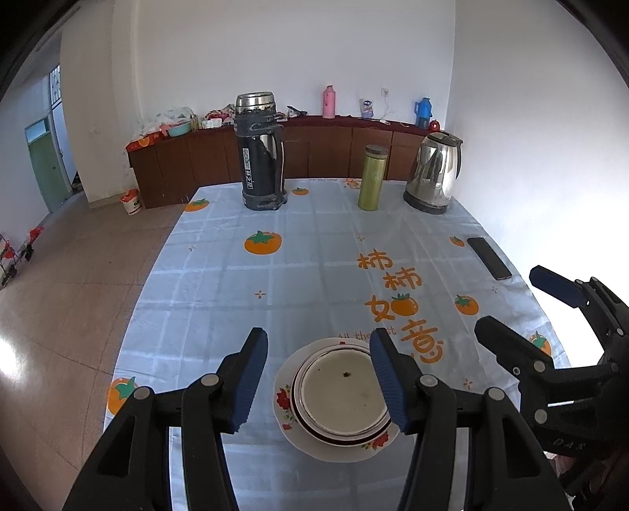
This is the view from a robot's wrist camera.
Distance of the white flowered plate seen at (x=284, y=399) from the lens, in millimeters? That's 279 millimeters.
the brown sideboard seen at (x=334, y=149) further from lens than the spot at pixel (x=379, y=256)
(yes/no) Yes.
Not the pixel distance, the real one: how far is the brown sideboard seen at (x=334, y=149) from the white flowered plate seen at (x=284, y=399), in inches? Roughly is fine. They're about 91 inches apart.
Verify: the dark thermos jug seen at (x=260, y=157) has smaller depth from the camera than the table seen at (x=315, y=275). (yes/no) No.
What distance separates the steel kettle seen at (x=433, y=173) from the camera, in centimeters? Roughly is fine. About 64 centimeters from the camera.
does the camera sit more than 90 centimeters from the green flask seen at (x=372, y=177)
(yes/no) No.
